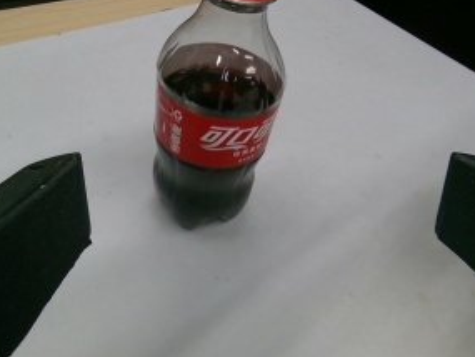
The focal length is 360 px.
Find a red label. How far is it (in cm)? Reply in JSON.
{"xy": [217, 142], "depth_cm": 16.6}
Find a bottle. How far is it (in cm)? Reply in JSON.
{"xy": [219, 59], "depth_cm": 15.2}
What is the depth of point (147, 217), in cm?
22.8
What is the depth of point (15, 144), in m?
0.25
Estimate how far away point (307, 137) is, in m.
0.30
